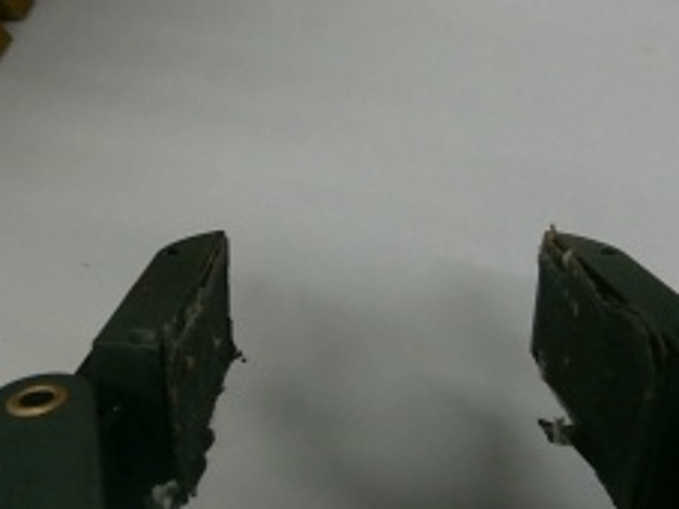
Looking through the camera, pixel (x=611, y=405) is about 7.7 cm away.
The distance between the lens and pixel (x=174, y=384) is 7.0 cm.
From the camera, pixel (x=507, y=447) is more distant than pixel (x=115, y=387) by 4.8 cm.
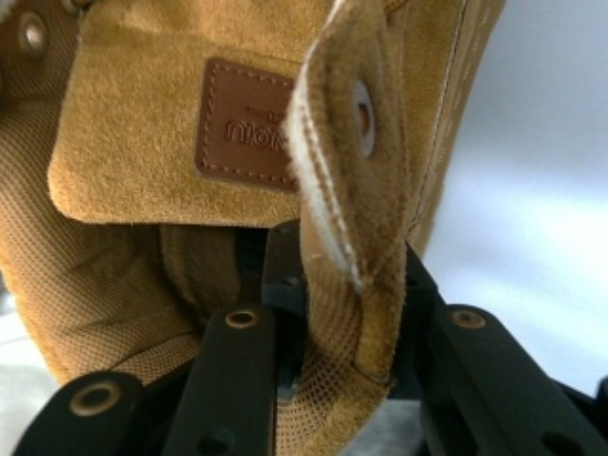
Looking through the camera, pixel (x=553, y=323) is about 20.1 cm away.
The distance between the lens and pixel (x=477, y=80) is 17.8 cm.
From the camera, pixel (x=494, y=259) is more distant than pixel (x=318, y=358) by 12.6 cm.
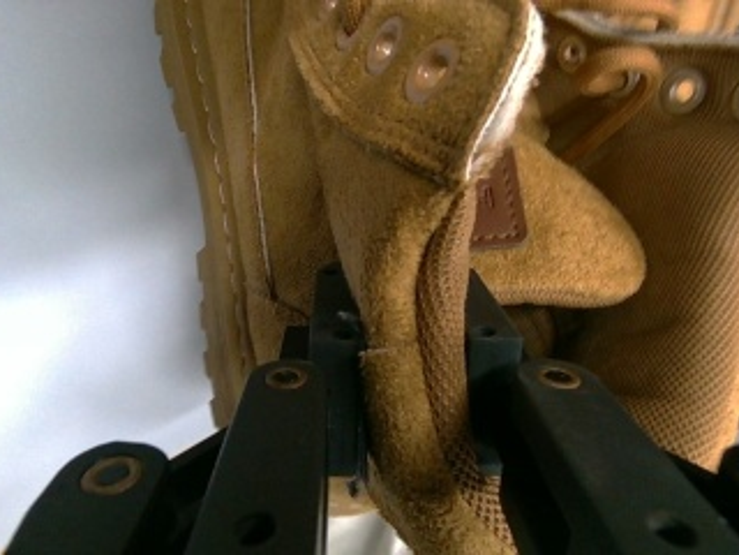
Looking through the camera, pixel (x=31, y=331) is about 19.3 cm away.
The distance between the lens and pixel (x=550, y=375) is 7.7 cm.
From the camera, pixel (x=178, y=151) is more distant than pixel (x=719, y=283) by 8.7 cm.
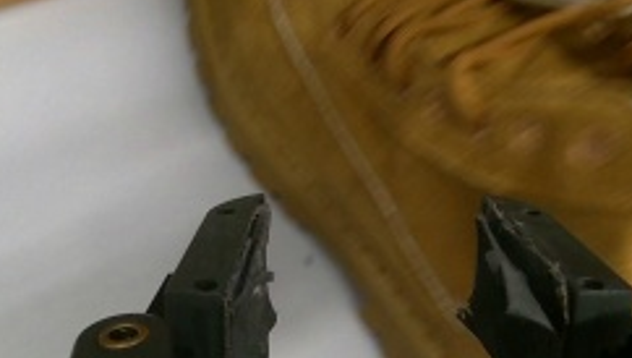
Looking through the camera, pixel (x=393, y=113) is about 17.5 cm away.
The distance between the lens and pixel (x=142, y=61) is 25.7 cm.
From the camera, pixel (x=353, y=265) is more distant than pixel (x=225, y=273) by 14.8 cm.
